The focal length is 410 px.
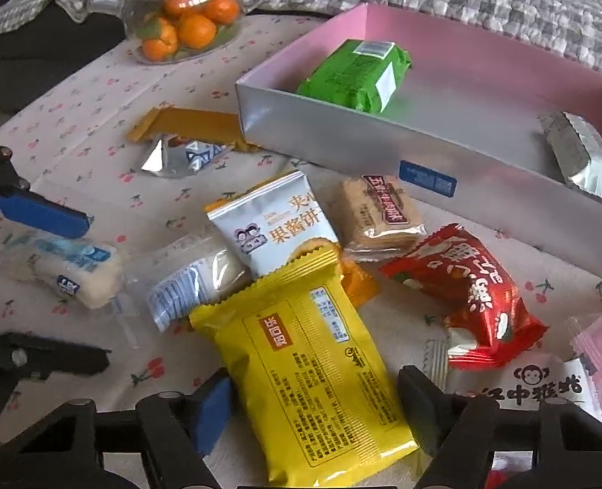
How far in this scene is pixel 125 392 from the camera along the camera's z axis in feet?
0.526

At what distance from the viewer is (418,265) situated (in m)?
0.163

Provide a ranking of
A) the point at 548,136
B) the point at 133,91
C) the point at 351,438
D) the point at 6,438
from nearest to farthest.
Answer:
the point at 351,438
the point at 6,438
the point at 548,136
the point at 133,91

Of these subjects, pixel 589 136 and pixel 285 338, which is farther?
pixel 589 136

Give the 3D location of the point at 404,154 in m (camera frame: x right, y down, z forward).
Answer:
(0.053, -0.047, 0.204)

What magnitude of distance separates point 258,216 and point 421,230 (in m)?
0.074

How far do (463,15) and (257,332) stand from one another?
14.05 inches

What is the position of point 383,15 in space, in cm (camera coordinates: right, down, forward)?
(7.3, -21.3, 33.2)

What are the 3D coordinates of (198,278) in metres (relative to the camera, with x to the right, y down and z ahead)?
(-0.045, 0.014, 0.174)

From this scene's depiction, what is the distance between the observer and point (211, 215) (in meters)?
0.179

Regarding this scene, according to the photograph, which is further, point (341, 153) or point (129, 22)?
point (129, 22)

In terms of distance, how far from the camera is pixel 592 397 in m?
0.113

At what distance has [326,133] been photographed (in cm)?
22.4

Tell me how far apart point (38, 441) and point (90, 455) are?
0.017 metres

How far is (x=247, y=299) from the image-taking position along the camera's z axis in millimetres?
158

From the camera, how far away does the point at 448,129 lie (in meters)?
0.264

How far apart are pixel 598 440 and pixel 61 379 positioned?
20.7 cm

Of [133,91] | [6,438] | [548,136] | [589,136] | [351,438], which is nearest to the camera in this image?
[351,438]

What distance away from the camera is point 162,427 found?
76 millimetres

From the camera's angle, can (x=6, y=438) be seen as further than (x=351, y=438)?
Yes

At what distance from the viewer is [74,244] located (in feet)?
0.646

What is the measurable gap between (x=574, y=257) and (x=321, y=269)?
0.450 ft
